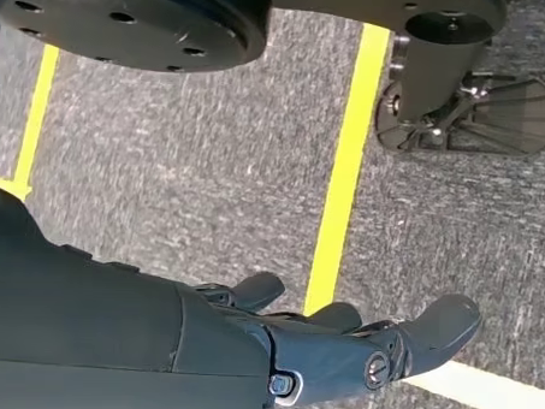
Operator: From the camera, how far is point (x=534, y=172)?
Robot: It's 19.5 in away.
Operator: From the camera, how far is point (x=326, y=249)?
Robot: It's 25.4 in away.
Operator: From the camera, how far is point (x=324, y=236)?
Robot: It's 25.5 in away.
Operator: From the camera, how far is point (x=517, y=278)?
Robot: It's 19.6 in away.
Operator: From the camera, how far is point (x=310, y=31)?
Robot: It's 27.3 in away.
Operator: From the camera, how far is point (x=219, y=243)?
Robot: It's 29.7 in away.
